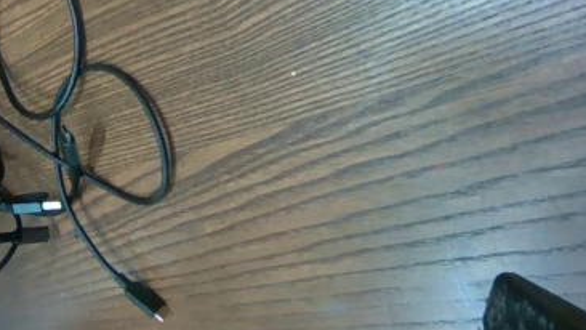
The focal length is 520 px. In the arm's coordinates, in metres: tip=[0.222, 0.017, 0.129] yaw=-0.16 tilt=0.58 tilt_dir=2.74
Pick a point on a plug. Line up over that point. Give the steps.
Plug: at (141, 293)
Spot straight below the gripper: (424, 108)
Offset right in the picture ≈ -0.161 m
Offset up in the picture ≈ -0.154 m
Picture right, in the arm's axes = (cos(yaw), sin(yaw)) = (cos(-0.16), sin(-0.16)) = (0.987, -0.159)
Picture up, in the arm's axes = (-sin(yaw), cos(yaw)) = (0.159, 0.987)
Move = offset right · picture right + offset up · picture up = -0.161 · (0.987, -0.159) + (-0.154) · (0.159, 0.987) = (-0.183, -0.126) m
Target = tip + move = (0.222, 0.017) + (-0.183, -0.126) = (0.039, -0.109) m
Length of the move = √((-0.183)² + (-0.126)²) = 0.222 m
Lined up to begin with (within 0.02 m)? 0.222 ≥ 0.02, so no
